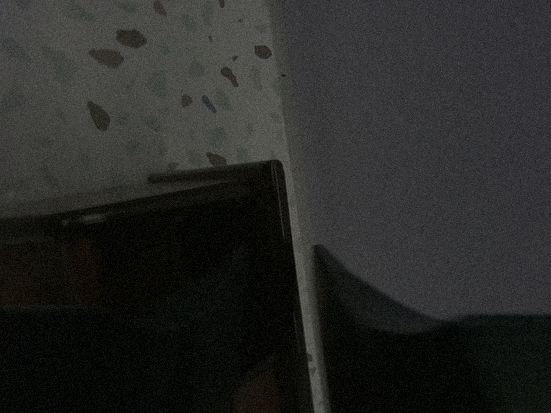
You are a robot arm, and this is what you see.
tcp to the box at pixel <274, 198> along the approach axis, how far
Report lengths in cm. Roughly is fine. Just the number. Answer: 1
